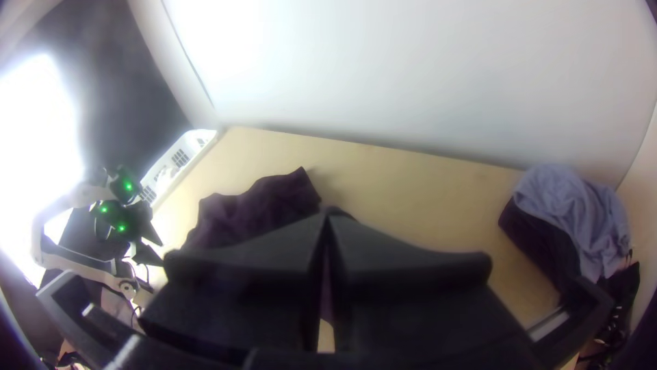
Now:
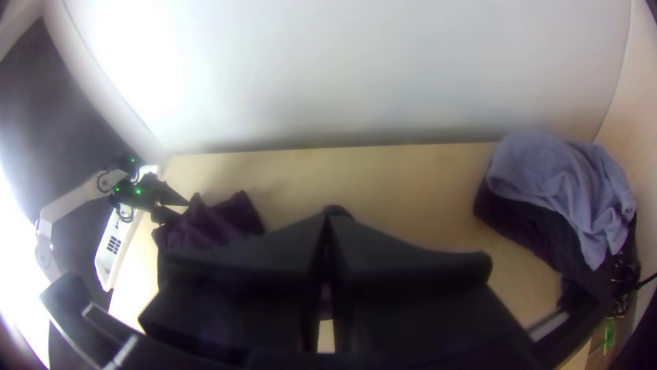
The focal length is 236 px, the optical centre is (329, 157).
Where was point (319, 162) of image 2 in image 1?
[376, 158]
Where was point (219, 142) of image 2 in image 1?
[278, 125]
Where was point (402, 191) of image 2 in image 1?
[442, 195]
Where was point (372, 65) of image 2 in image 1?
[437, 85]
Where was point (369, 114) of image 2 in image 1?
[424, 127]
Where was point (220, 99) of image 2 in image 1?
[292, 85]
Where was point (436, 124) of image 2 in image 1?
[480, 148]
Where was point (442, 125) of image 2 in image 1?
[484, 150]
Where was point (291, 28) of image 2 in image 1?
[375, 38]
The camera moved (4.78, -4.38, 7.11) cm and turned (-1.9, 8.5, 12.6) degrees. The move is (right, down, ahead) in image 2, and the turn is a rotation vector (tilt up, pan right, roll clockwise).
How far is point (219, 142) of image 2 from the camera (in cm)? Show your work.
In image 1: (278, 125)
Lens distortion: too large to triangulate
Estimated depth ≈ 83.8 cm
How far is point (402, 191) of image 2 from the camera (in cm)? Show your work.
In image 1: (442, 195)
Lens distortion: too large to triangulate
Estimated depth ≈ 40.7 cm
